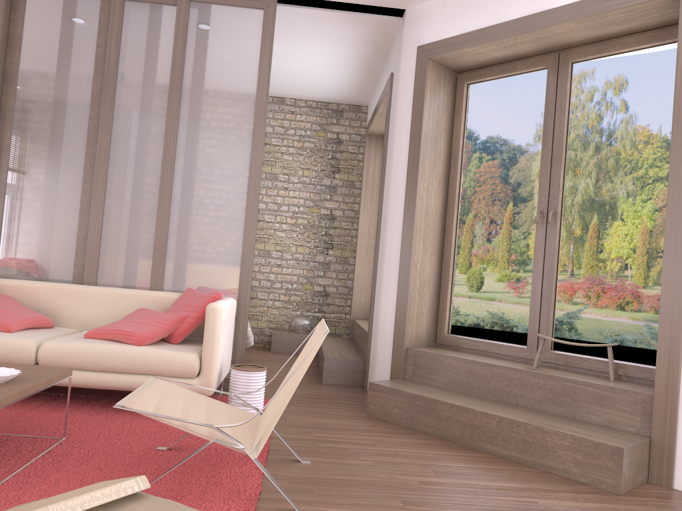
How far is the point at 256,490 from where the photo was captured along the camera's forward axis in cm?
262

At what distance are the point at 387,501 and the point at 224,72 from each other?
3572 millimetres

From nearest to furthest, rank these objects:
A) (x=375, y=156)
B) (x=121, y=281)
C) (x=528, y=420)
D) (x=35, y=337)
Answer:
(x=528, y=420)
(x=35, y=337)
(x=121, y=281)
(x=375, y=156)

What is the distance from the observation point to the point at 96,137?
15.8ft

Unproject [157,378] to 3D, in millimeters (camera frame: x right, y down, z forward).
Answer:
(-941, 634, 3030)

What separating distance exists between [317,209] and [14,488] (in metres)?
5.57

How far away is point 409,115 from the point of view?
4.77 metres

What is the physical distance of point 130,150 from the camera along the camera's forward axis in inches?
189

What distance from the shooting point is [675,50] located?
3.72 meters

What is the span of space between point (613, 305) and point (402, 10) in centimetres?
294

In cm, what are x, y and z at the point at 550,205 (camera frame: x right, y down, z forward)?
(149, -36, 421)

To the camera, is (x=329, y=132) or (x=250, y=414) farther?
(x=329, y=132)

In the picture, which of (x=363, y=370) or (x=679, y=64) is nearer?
(x=679, y=64)

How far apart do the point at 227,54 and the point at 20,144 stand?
1824mm

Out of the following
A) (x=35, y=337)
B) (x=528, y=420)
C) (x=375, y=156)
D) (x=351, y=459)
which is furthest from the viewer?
(x=375, y=156)

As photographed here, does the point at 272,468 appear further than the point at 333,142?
No

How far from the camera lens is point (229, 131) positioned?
15.7 ft

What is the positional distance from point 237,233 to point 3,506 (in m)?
2.82

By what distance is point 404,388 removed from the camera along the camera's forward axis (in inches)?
164

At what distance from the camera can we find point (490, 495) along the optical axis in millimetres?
2841

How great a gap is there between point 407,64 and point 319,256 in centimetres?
333

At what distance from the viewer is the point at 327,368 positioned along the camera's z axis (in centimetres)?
538

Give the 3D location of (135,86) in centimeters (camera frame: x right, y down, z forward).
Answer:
(-167, -137, 481)
